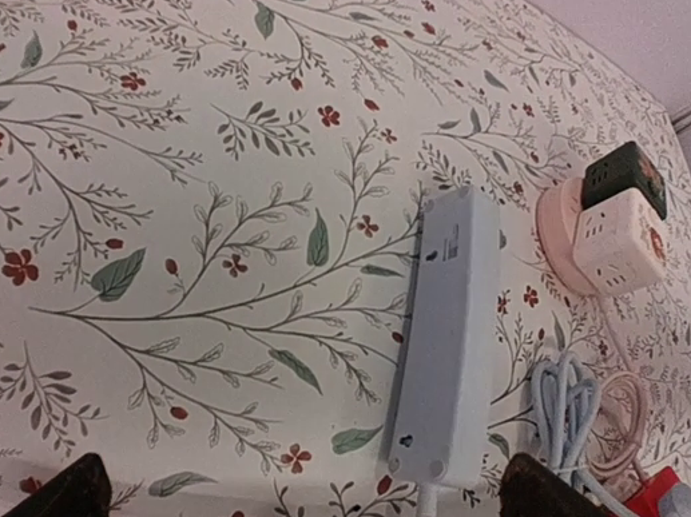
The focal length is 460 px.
If the photo were flipped upside down, which of the blue-grey power strip or the green cube at (622, 177) would end up nearer the top edge?
the blue-grey power strip
Placing cropped thumbnails of the blue-grey power strip and the green cube at (622, 177) side by side in their original left-to-right order, which would be at the right end, the blue-grey power strip or the green cube at (622, 177)?
the green cube
If the photo were cut vertically halfway between the white cube at (620, 237) and the blue-grey power strip, would the blue-grey power strip be on the left or right piece?
left
Want the white cube at (620, 237) closer to the image centre? Push it from which side, right or left?
right
Cropping slivers off the image's lower edge, which object is lost sooner, the blue-grey power strip or the white cube at (620, 237)?
the blue-grey power strip
